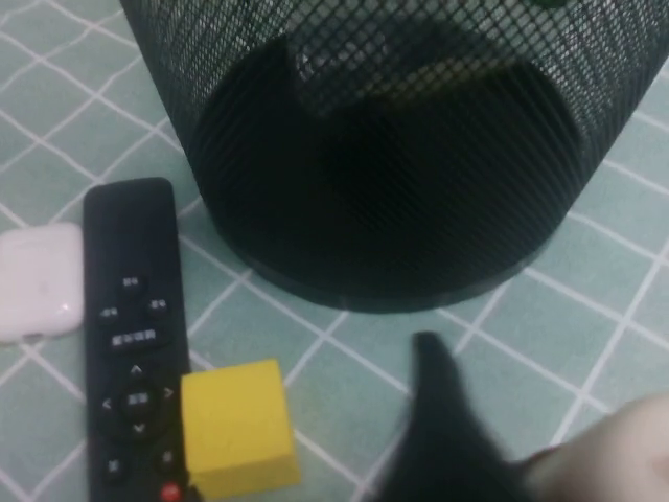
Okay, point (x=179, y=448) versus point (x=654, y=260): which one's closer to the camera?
Point (x=179, y=448).
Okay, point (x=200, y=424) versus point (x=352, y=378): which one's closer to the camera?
Point (x=200, y=424).
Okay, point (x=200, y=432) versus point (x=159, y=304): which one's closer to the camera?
Point (x=200, y=432).
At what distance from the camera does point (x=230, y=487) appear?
Around 22.7 centimeters.
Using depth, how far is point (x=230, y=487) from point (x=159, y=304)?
Around 8.3 centimeters.
